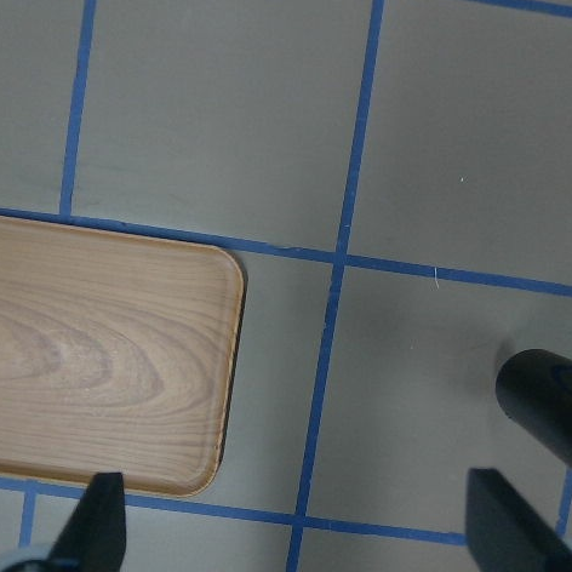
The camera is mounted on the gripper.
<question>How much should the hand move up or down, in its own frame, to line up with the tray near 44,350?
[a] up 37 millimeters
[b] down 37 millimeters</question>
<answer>b</answer>
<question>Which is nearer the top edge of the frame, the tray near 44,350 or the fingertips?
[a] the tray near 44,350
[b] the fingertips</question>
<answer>a</answer>
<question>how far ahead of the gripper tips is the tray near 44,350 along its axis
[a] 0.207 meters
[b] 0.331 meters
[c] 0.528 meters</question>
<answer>b</answer>
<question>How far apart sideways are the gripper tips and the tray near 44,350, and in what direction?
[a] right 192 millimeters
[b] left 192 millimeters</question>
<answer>b</answer>
